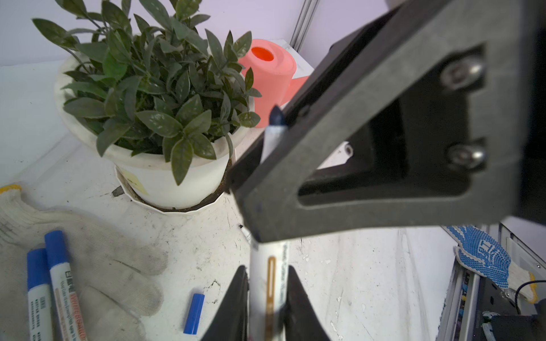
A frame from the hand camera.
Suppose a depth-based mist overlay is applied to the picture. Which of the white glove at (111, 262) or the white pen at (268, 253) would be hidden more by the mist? The white glove.
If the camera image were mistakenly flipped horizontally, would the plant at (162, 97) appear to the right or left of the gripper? Right.
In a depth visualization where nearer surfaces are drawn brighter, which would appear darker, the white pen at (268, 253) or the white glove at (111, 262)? The white glove.
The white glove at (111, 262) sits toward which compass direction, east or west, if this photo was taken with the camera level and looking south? East.
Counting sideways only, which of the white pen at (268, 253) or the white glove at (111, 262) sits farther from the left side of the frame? The white pen.
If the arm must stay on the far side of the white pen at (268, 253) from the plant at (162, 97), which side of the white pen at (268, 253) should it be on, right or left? Right.
